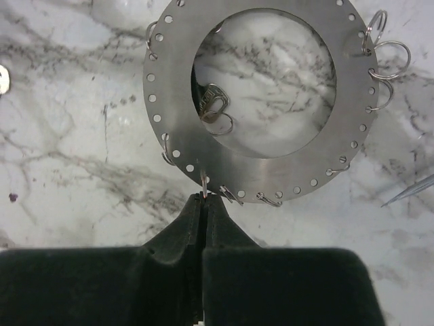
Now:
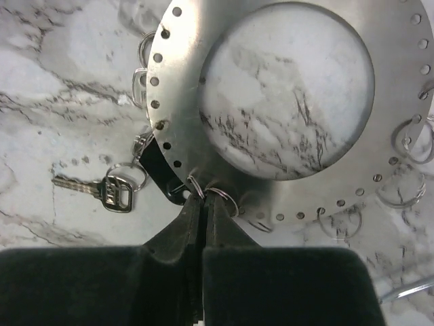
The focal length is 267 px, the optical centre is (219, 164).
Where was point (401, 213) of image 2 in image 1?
[410, 119]
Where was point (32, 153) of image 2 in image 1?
[87, 97]
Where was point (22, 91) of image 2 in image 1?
[78, 43]
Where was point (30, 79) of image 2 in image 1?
[85, 31]
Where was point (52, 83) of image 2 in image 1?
[103, 33]
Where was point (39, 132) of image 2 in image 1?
[93, 78]
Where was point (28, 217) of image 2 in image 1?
[84, 158]
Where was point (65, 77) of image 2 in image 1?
[113, 26]
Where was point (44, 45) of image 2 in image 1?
[95, 0]
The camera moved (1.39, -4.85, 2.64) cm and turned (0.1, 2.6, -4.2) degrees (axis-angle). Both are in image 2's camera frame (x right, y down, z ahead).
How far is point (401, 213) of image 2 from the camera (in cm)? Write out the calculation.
Same point in image 1: (410, 119)
Lens distortion: small
Corrected for the turn = (410, 119) rotated by (-0.1, -2.6, 4.2) degrees = (395, 134)
Disparity in y = 134 - 213 = -79 px
Pixels from centre = 134 - 164 = -30 px
Depth = (focal length × move down - pixels from centre × move ahead) / disparity = (267 × (-4.85) - (-30) × 2.64) / (-79) = (-1294.95 - (-79.2)) / (-79) = -1215.75 / (-79) = 15.4 cm
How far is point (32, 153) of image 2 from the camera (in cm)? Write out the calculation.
Same point in image 1: (87, 97)
Lens distortion: small
Corrected for the turn = (87, 97) rotated by (-0.1, -2.6, 4.2) degrees = (77, 86)
Disparity in y = 86 - 153 = -67 px
Pixels from centre = 86 - 164 = -78 px
Depth = (focal length × move down - pixels from centre × move ahead) / disparity = (267 × (-4.85) - (-78) × 2.64) / (-67) = (-1294.95 - (-205.92)) / (-67) = -1089.03 / (-67) = 16.3 cm
